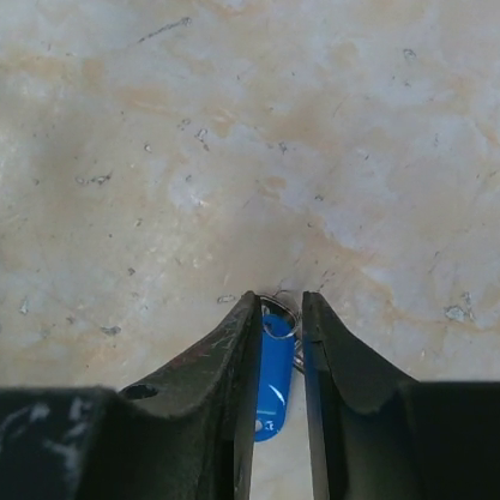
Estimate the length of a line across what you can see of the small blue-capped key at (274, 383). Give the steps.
Real size ≈ 4.6 cm
Edge pixels: (271, 436), (280, 316)
Size in pixels = √((280 − 271)² + (436 − 316)²) = 120 px
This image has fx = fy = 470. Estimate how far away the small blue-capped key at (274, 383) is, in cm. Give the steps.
Depth = focal length × real size ÷ size in pixels = 470 × 4.6 ÷ 120 = 18.0 cm
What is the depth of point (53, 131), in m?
0.16
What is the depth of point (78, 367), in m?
0.17
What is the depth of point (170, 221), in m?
0.17
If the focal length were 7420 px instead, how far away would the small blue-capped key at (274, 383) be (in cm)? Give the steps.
Depth = focal length × real size ÷ size in pixels = 7420 × 4.6 ÷ 120 = 284.4 cm
